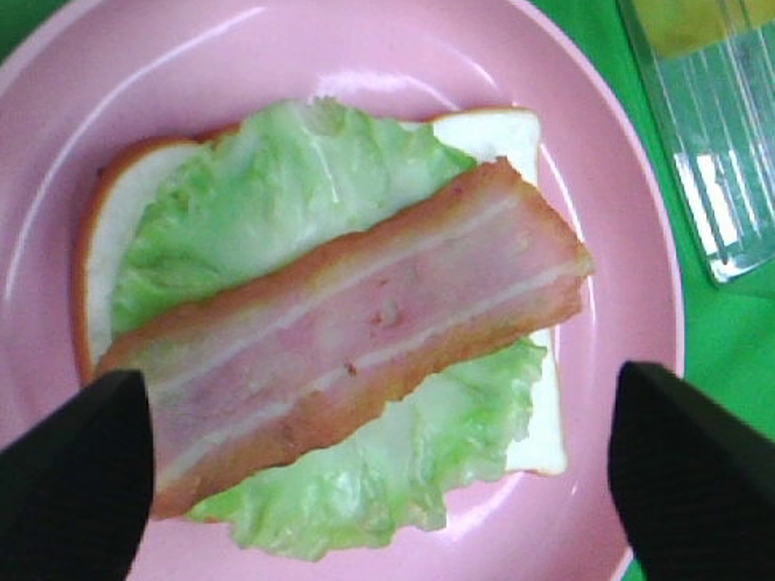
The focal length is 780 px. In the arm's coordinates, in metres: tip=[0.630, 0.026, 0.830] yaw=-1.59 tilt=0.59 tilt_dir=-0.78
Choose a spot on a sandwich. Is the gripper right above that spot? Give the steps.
Sandwich: pixel (330, 283)
Where the gripper would land: (249, 365)
Error right in the image ≈ 0.021 m
Error up in the image ≈ 0.018 m
Image right, in the arm's axes = (cos(yaw), sin(yaw)) = (cos(-1.59), sin(-1.59)) = (-0.019, -1.000)
Image up, in the arm's axes = (-sin(yaw), cos(yaw)) = (1.000, -0.019)
Move = error right · image right + error up · image up = 0.021 · (-0.019, -1.000) + 0.018 · (1.000, -0.019) = (0.018, -0.021) m
Goal = tip + move = (0.630, 0.026) + (0.018, -0.021) = (0.648, 0.005) m
Length of the move = √(0.018² + (-0.021)²) = 0.028 m
Lined up (within 0.02 m)? 0.028 ≥ 0.02, so no
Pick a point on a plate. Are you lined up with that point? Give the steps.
Plate: pixel (228, 23)
Where the gripper would land: (249, 365)
Error right in the image ≈ -0.002 m
Error up in the image ≈ 0.085 m
Image right, in the arm's axes = (cos(yaw), sin(yaw)) = (cos(-1.59), sin(-1.59)) = (-0.019, -1.000)
Image up, in the arm's axes = (-sin(yaw), cos(yaw)) = (1.000, -0.019)
Move = error right · image right + error up · image up = -0.002 · (-0.019, -1.000) + 0.085 · (1.000, -0.019) = (0.085, 0.000) m
Goal = tip + move = (0.630, 0.026) + (0.085, 0.000) = (0.715, 0.026) m
Length of the move = √(0.085² + 0.000²) = 0.085 m
Lined up (within 0.02 m)? 0.085 ≥ 0.02, so no
